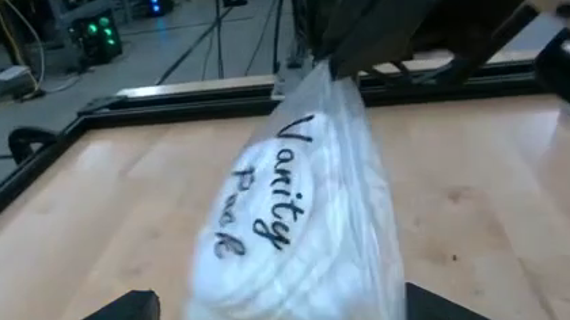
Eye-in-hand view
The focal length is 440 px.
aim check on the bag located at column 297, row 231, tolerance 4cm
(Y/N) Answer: Y
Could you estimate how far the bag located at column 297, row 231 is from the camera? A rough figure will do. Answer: 11cm
